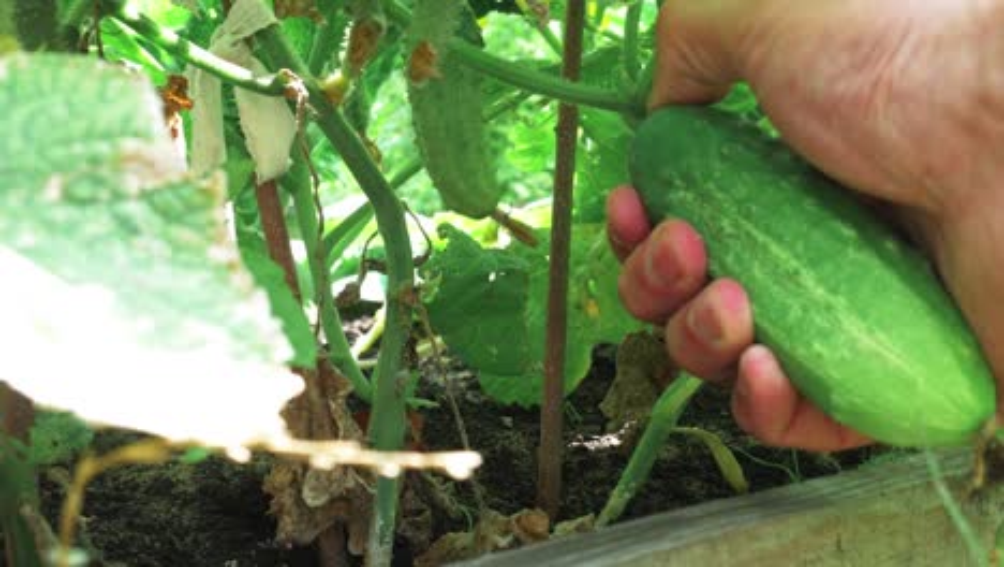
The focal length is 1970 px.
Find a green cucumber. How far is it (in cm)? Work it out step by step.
Pixel: (820, 280)
Endpoints: (653, 117), (975, 434)
Span in pixels = sqrt((975 - 653)**2 + (434 - 117)**2) = 452 px
Actual span ~ 19.0 cm
Depth = focal length * actual span / span in pixels = 1970 * 19.0 / 452 = 82.8 cm
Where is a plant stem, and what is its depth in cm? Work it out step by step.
Pixel: (322, 280)
Endpoints: (294, 153), (359, 396)
Span in pixels = sqrt((359 - 294)**2 + (396 - 153)**2) = 252 px
Actual span ~ 12.0 cm
Depth = focal length * actual span / span in pixels = 1970 * 12.0 / 252 = 93.8 cm
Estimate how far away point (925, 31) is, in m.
0.850
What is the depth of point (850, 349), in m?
0.800
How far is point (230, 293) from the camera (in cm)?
56.9
